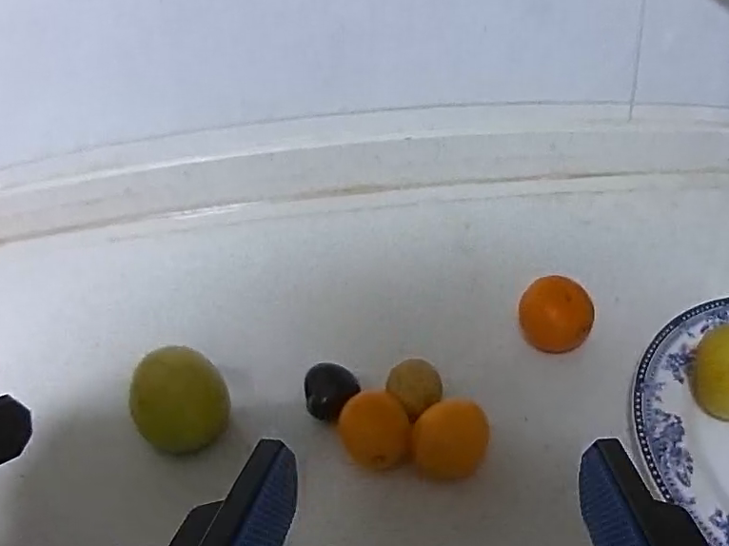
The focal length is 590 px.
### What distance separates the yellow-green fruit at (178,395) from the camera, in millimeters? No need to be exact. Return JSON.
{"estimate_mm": 230}

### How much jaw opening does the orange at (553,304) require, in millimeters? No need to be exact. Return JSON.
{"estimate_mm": 40}

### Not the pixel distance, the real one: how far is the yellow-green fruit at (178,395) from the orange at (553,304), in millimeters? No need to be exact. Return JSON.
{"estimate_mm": 184}

